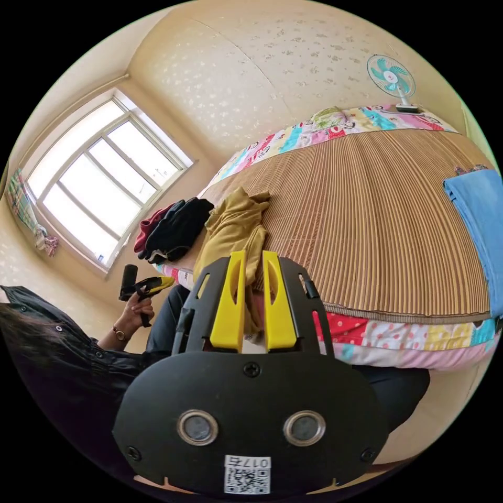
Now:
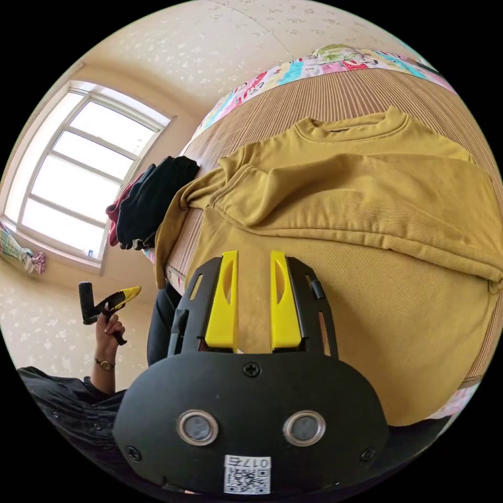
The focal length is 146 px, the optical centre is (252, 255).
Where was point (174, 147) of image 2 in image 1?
[193, 188]
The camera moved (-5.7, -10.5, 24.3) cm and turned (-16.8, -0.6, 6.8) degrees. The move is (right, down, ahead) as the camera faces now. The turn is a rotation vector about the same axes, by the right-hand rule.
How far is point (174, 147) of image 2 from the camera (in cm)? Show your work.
Match in image 1: (193, 188)
Lens distortion: too large to triangulate
Depth ≈ 140.8 cm
